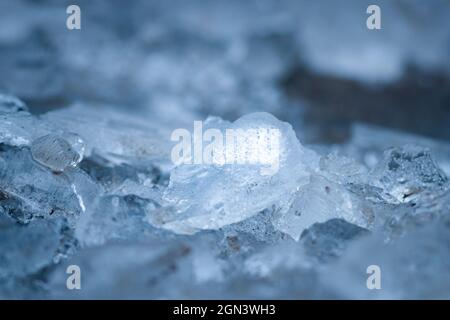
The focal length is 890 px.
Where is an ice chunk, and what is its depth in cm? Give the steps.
Pixel: (235, 183)
Edges: (155, 221), (307, 149)
Size in the image = sqrt((307 - 155)^2 + (221 - 149)^2) = 168 px
Physical size: about 7.5 cm
Depth = focal length * physical size / size in the image = 890 * 7.5 / 168 = 39.7 cm
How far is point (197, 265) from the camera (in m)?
0.42
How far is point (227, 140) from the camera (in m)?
0.40
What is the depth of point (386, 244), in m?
0.41
